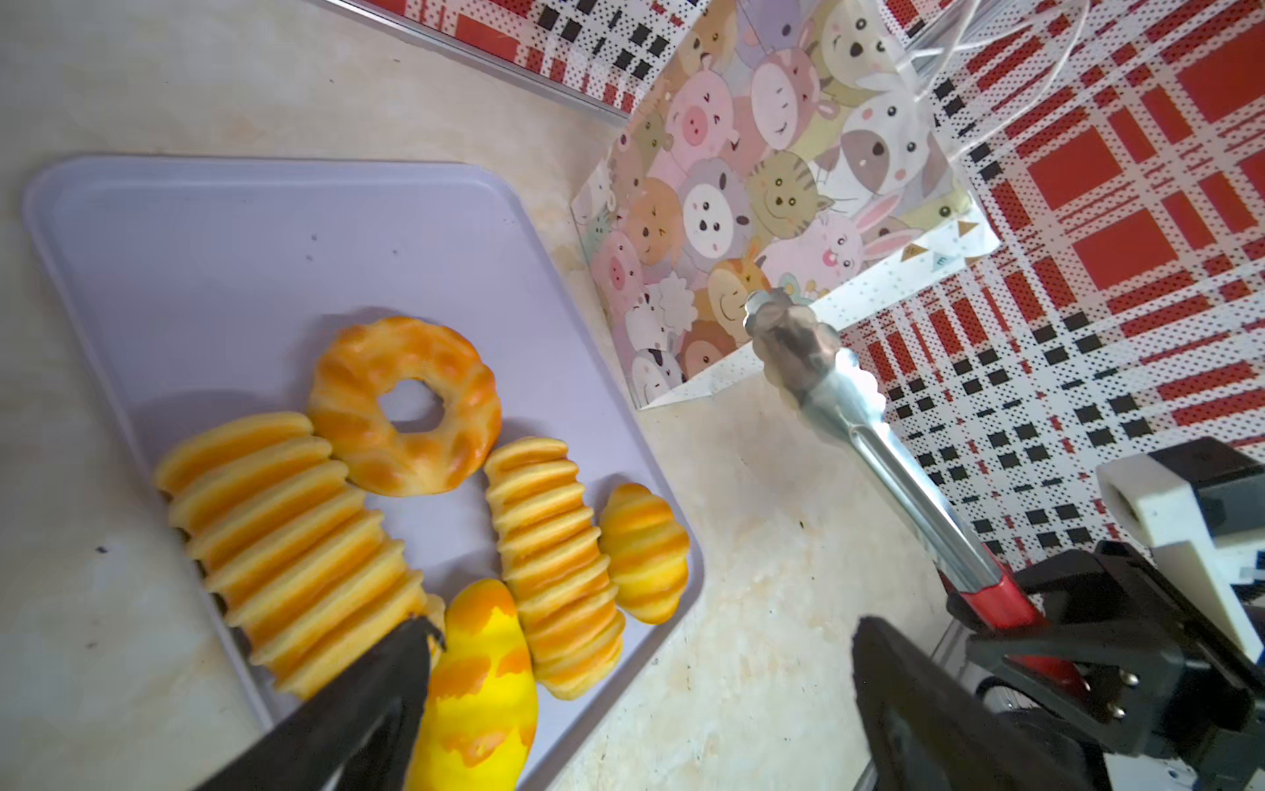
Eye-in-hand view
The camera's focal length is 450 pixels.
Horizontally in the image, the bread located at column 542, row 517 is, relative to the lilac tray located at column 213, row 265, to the right.
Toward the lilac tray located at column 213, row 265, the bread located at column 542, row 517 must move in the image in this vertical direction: up.
